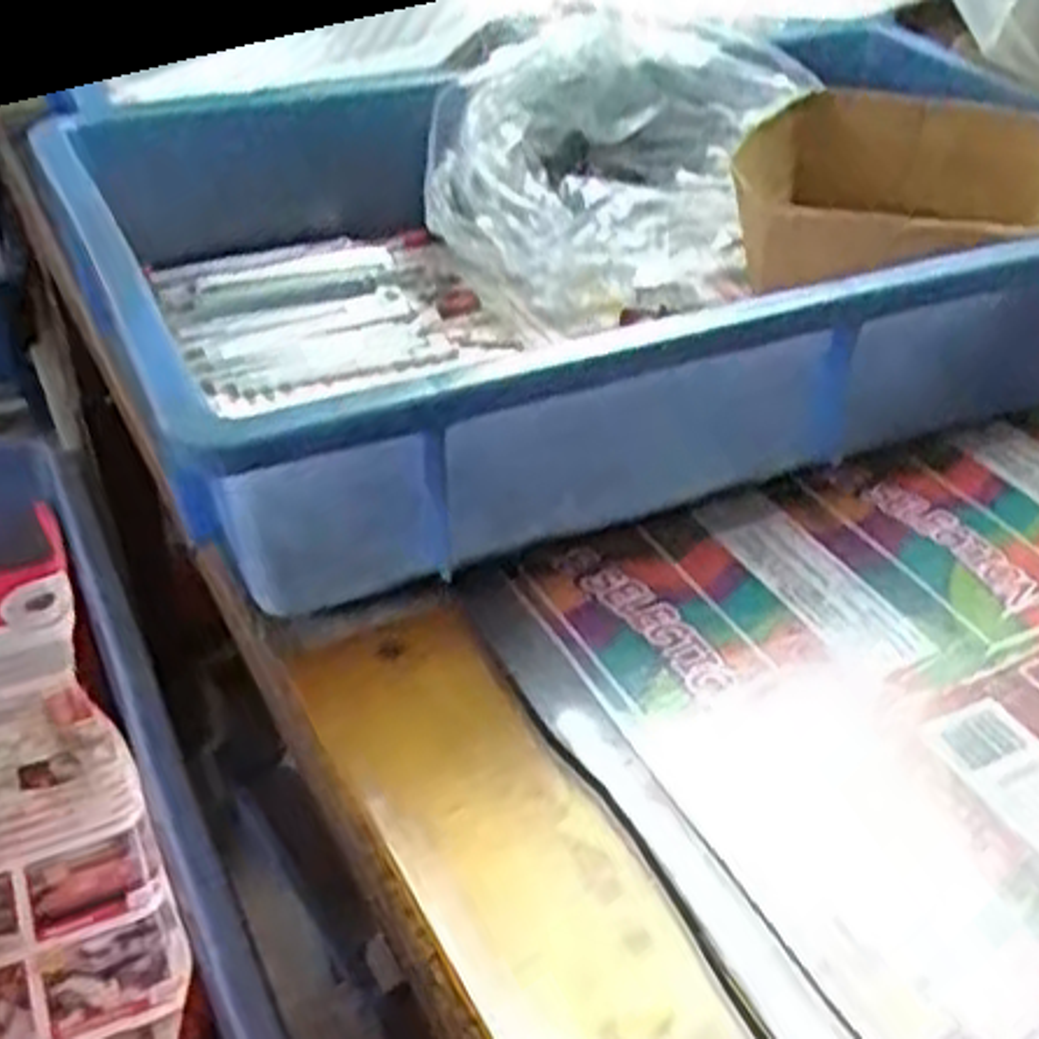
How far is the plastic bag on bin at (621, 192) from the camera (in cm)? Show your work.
Opposite edges: (447, 87), (821, 85)
Real size ~ 17.0 cm
Apparent size = sqrt((821 - 447)**2 + (87 - 85)**2) = 374 px
Focal length ~ 1350 px
Depth = focal length * real size / apparent size = 1350 * 17.0 / 374 = 61.4 cm
